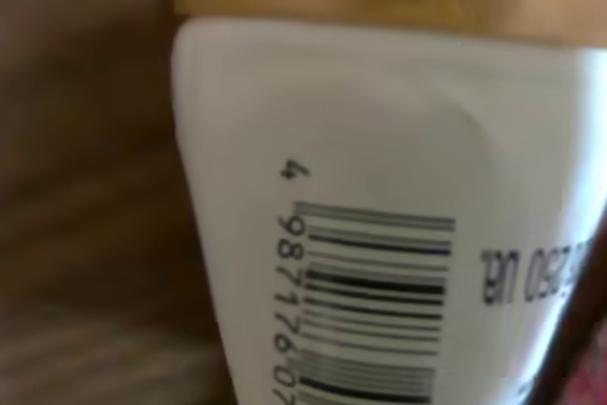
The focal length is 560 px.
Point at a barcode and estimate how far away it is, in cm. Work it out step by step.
Pixel: (377, 253)
Opposite edges: (294, 364), (433, 379)
Size in the image = √((433 - 294)² + (379 - 364)²) = 140 px
Real size ≈ 1.5 cm
Distance = focal length · real size / size in the image = 560 · 1.5 / 140 = 6.0 cm
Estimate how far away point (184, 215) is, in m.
0.096
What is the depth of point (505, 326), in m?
0.060
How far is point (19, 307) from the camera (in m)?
0.100
